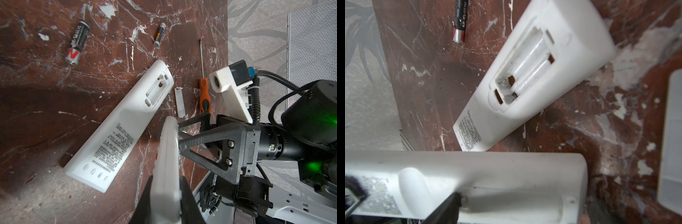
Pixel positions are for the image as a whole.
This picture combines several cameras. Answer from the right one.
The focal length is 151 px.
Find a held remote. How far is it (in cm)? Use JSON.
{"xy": [498, 183], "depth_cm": 8.8}
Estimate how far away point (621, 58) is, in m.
0.07
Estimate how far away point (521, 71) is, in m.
0.10
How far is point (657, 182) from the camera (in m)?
0.07
